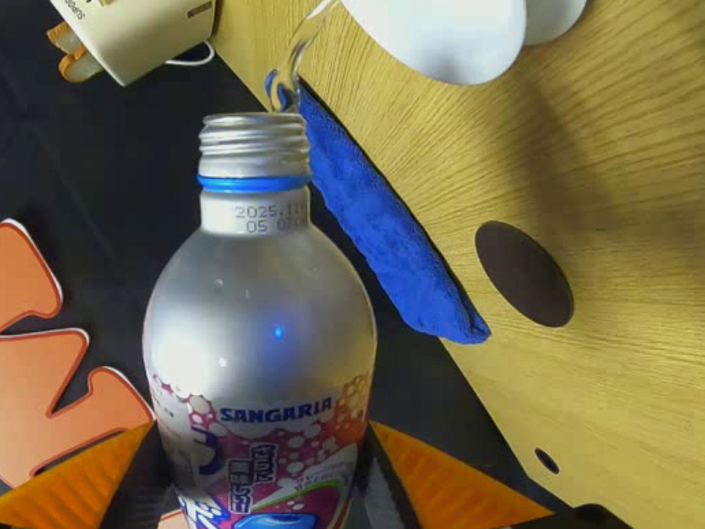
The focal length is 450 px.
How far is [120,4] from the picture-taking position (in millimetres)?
308

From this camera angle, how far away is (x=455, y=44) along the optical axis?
0.120 meters

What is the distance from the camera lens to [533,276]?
0.274 meters

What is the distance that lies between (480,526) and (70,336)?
0.526 m

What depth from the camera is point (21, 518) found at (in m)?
0.061

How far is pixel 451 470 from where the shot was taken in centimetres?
10.7

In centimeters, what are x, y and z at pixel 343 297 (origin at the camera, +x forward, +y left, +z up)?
(10.1, 0.2, -0.9)

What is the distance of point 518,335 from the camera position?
0.348 meters

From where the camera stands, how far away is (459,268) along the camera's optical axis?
1.225 feet

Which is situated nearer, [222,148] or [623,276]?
[222,148]

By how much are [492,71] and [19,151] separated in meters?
0.615

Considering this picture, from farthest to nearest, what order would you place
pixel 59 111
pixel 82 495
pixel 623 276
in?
pixel 59 111, pixel 623 276, pixel 82 495

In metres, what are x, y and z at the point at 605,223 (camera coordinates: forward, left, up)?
(0.186, -0.125, 0.021)

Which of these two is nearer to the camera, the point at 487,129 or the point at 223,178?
the point at 223,178

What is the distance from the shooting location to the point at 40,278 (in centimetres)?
44.3

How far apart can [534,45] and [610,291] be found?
0.146 m

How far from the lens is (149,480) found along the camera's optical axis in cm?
9.8

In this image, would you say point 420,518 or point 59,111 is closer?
point 420,518

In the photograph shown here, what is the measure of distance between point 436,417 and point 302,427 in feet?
1.808

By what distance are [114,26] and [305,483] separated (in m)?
0.446

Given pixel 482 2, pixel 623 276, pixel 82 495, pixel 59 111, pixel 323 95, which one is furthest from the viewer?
pixel 59 111

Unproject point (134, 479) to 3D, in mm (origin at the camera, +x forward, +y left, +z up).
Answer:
(92, 54, -66)

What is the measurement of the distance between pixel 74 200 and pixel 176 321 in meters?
0.511
